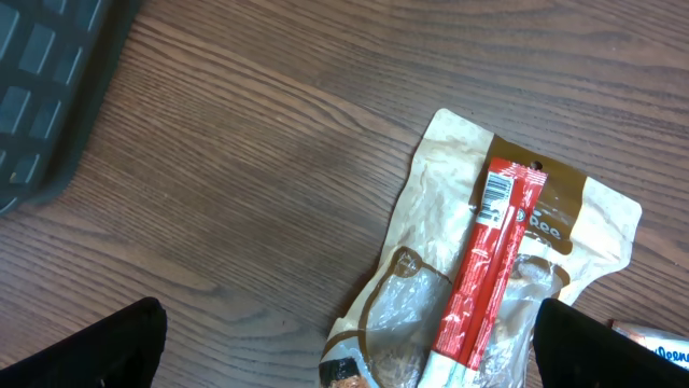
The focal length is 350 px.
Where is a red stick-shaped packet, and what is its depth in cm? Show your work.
Location: (515, 182)
Edges: (459, 272), (505, 287)
Size in the image = √((505 − 459)² + (287 − 272)²) = 48 px
Real size ≈ 2.7 cm
Depth = focal length × real size ÷ size in the image = 350 × 2.7 ÷ 48 = 19.7 cm
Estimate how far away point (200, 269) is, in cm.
26.0
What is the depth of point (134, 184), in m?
0.264
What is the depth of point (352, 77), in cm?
25.5
